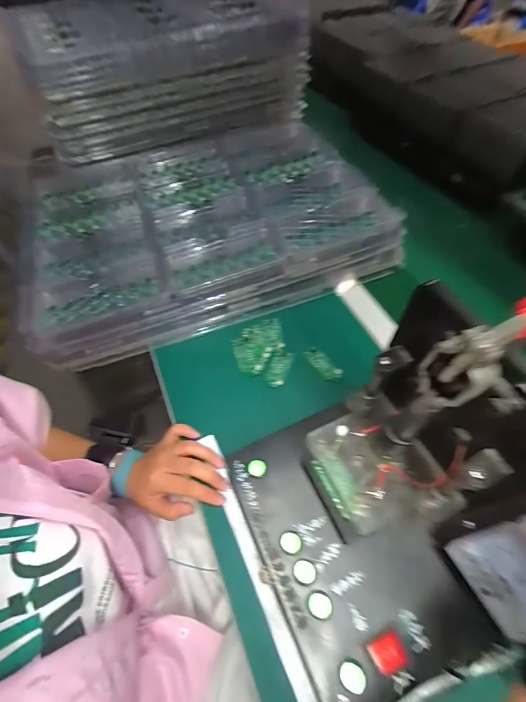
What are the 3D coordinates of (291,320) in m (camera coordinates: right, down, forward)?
(0.046, -0.048, 0.520)

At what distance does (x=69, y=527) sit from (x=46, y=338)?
0.845 ft

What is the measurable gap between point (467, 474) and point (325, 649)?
175 millimetres

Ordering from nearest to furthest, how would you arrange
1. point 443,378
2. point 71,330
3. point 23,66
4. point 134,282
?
point 443,378, point 71,330, point 134,282, point 23,66

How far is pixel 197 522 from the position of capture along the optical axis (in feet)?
1.585

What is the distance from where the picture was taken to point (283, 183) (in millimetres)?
583

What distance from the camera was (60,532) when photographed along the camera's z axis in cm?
24.8

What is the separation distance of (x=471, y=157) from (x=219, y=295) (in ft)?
2.019

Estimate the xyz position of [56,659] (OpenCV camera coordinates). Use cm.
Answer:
(-13.0, 19.4, 20.4)

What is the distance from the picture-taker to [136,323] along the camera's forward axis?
444 mm

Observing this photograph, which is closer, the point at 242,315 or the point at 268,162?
the point at 242,315

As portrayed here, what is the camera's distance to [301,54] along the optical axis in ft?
2.308

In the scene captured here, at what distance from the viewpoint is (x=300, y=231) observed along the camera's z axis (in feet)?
1.684

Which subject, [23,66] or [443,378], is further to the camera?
[23,66]

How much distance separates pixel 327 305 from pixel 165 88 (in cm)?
55.6

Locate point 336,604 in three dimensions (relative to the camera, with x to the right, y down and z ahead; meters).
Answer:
(0.058, 0.202, 0.257)

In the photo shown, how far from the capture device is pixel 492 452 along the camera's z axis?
19.4 cm

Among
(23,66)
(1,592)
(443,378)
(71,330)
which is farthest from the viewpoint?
(23,66)

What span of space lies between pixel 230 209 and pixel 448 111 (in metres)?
0.529

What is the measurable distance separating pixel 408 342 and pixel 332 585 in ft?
0.677

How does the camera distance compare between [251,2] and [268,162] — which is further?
[251,2]

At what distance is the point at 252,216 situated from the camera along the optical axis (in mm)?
543

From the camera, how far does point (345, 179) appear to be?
0.578 meters
